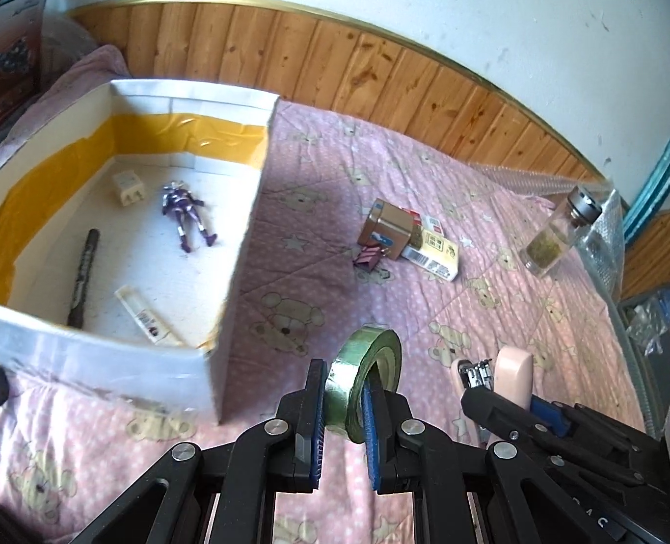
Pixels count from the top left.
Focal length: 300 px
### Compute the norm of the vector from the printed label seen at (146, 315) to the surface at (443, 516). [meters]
The distance is about 0.242 meters.

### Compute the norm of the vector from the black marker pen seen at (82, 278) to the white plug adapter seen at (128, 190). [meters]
The distance is about 0.120 meters.

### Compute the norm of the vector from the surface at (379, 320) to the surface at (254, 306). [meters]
The distance is about 0.123 meters.

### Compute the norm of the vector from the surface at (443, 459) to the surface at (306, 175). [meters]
The distance is about 0.409 meters.

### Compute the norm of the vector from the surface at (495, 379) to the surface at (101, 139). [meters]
The distance is about 0.456 meters.

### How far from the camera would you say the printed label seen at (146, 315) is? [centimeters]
Roughly 20.9 centimeters from the viewpoint.

